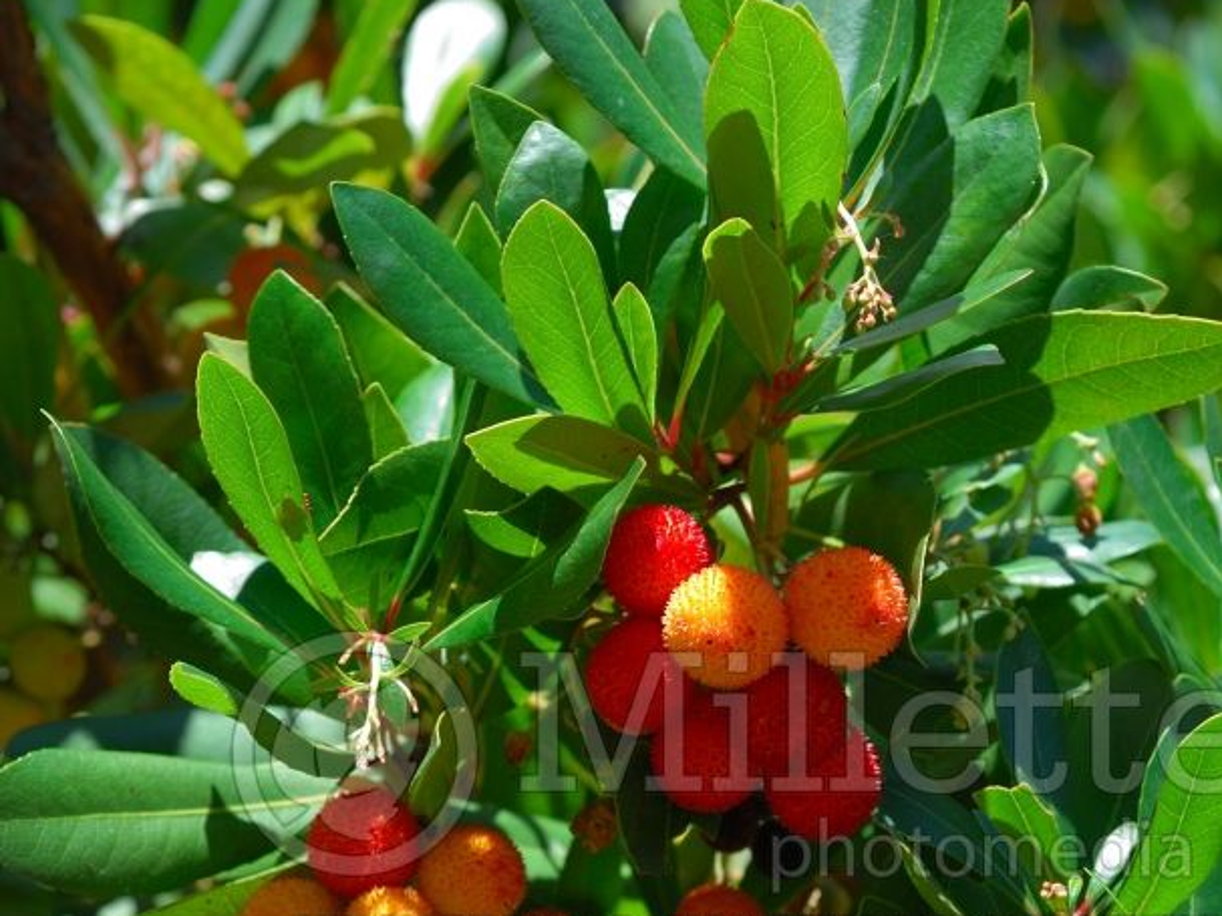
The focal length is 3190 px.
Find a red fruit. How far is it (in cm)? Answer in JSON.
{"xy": [703, 753], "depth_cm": 54.8}
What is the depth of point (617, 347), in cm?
53.8
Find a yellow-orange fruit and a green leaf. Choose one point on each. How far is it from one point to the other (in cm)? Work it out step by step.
Yellow-orange fruit: at (725, 627), depth ≈ 52.5 cm
Green leaf: at (1047, 387), depth ≈ 55.6 cm
Difference in the image plane ≈ 7.1 cm
Depth difference = 55.6 - 52.5 = 3.1 cm
Distance = √(difference in the image plane² + depth difference²) = √(7.1² + 3.1²) = 7.7 cm
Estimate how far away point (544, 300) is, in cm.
52.8
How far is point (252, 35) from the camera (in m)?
0.772
